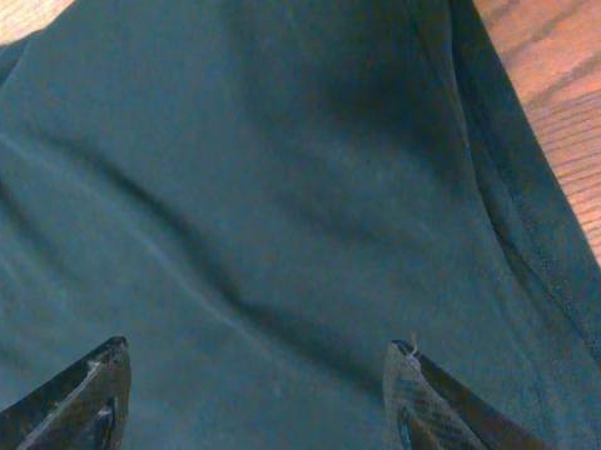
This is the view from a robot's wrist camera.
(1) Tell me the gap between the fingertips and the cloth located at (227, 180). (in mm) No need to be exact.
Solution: About 151 millimetres.
